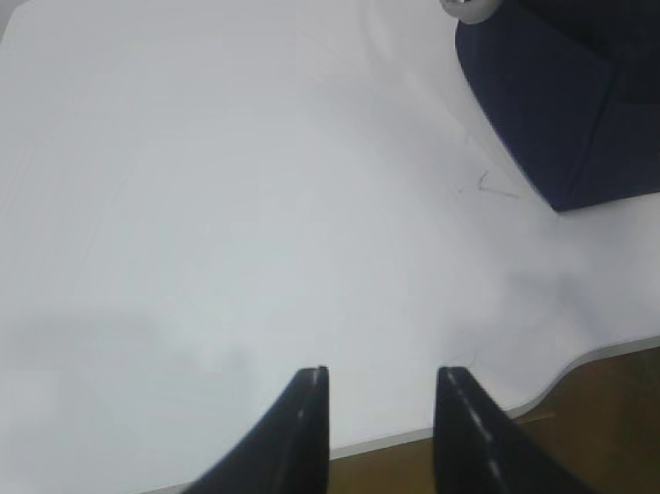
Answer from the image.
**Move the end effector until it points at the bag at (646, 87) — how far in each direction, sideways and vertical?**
172mm to the right; 47mm up

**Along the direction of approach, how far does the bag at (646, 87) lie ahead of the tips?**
About 284mm

